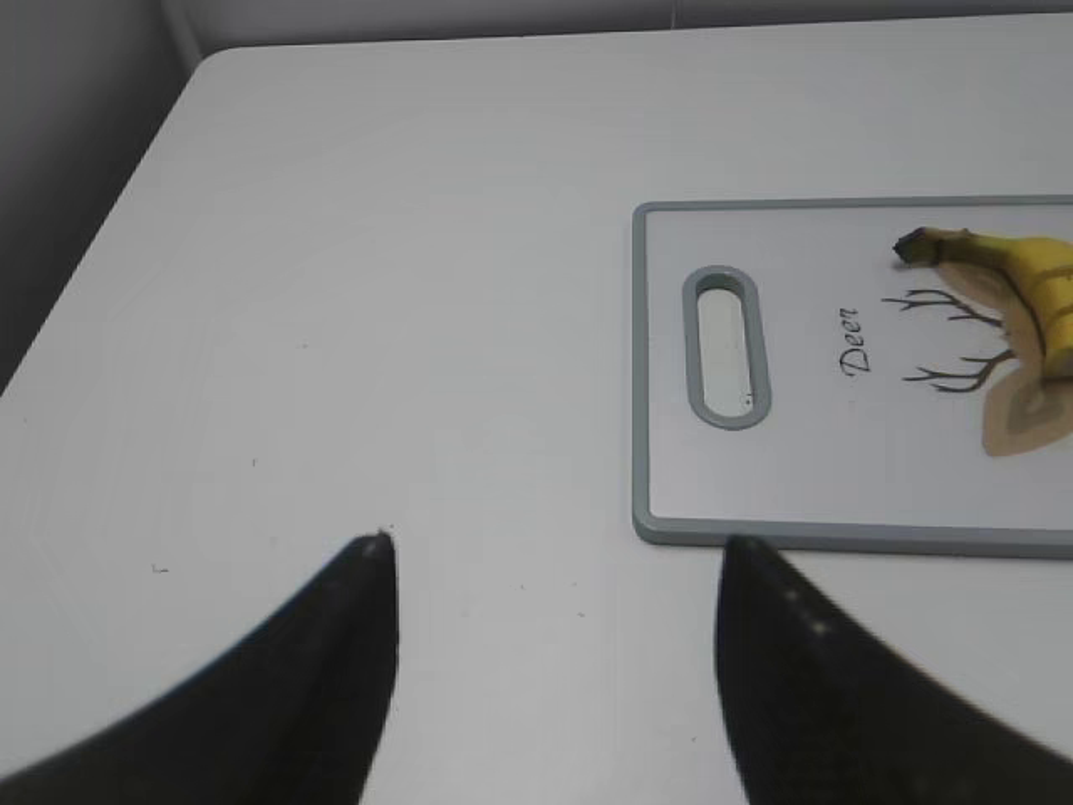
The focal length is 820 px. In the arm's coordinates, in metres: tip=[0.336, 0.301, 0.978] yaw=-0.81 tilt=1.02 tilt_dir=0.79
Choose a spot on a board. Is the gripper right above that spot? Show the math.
Board: at (850, 448)
Spot straight below the gripper: below the picture
Error right in the picture ≈ 0.130 m
Error up in the picture ≈ 0.161 m
Picture right, in the arm's axes = (cos(yaw), sin(yaw)) = (cos(-0.81), sin(-0.81)) = (0.689, -0.724)
Picture up, in the arm's axes = (-sin(yaw), cos(yaw)) = (0.724, 0.689)
Move = error right × picture right + error up × picture up = 0.130 × (0.689, -0.724) + 0.161 × (0.724, 0.689) = (0.206, 0.017) m
Target = tip + move = (0.336, 0.301) + (0.206, 0.017) = (0.542, 0.318) m
Length of the move = √(0.206² + 0.017²) = 0.207 m
Lined up (within 0.02 m)? 0.207 ≥ 0.02, so no
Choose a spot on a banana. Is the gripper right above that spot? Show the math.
Banana: at (1036, 264)
Spot straight below the gripper: below the picture
Error right in the picture ≈ 0.235 m
Error up in the picture ≈ 0.253 m
Picture right, in the arm's axes = (cos(yaw), sin(yaw)) = (cos(-0.81), sin(-0.81)) = (0.689, -0.724)
Picture up, in the arm's axes = (-sin(yaw), cos(yaw)) = (0.724, 0.689)
Move = error right × picture right + error up × picture up = 0.235 × (0.689, -0.724) + 0.253 × (0.724, 0.689) = (0.345, 0.004) m
Target = tip + move = (0.336, 0.301) + (0.345, 0.004) = (0.681, 0.305) m
Length of the move = √(0.345² + 0.004²) = 0.345 m
Lined up (within 0.02 m)? 0.345 ≥ 0.02, so no
